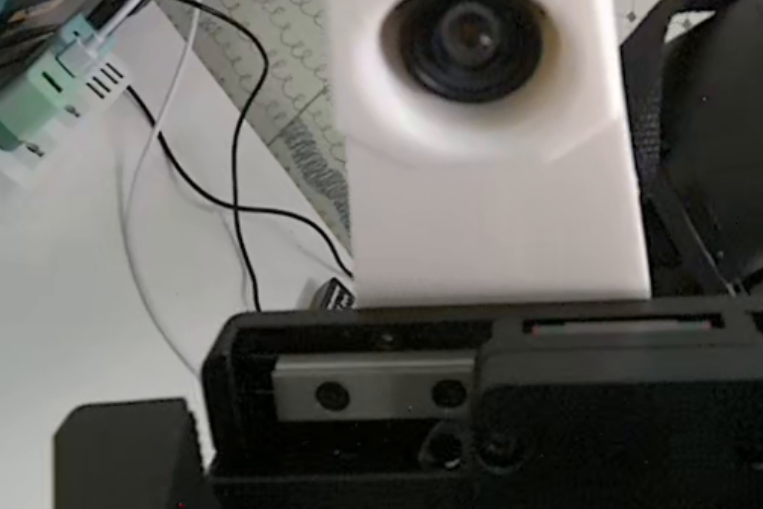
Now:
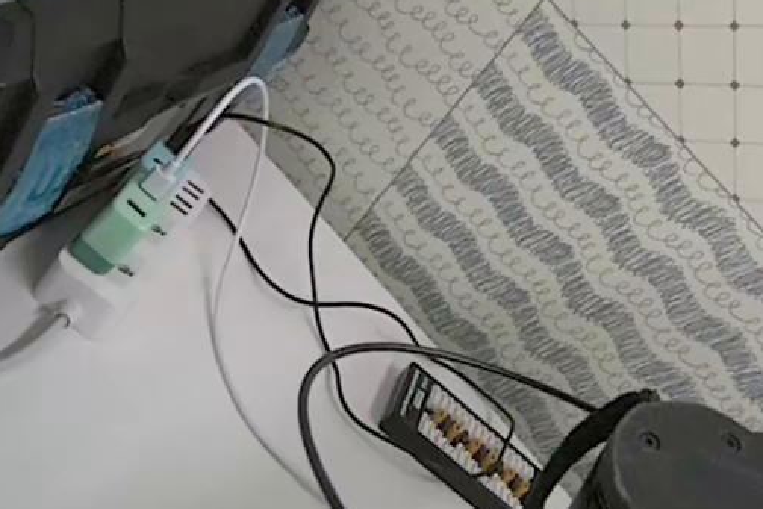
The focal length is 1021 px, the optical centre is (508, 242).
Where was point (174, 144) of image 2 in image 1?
[97, 18]
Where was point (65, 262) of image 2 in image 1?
out of view
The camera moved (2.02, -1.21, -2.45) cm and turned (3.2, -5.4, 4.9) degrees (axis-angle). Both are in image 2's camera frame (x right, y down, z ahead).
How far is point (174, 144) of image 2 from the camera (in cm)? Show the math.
Same point in image 1: (97, 18)
Lens distortion: small, but non-square pixels can throw off triangulation
Estimated depth: about 66.1 cm
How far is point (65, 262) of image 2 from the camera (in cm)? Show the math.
Same point in image 1: out of view, so can't triangulate
Estimated depth: about 59.7 cm
